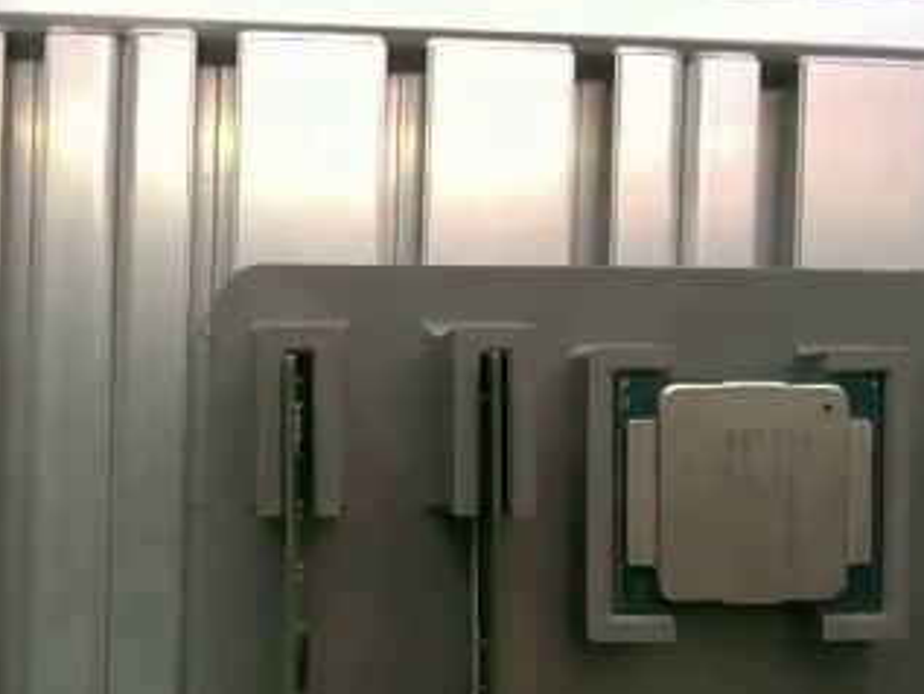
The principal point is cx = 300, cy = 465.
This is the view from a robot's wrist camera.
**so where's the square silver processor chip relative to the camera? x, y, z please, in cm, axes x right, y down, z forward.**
[8.8, -0.2, 22.2]

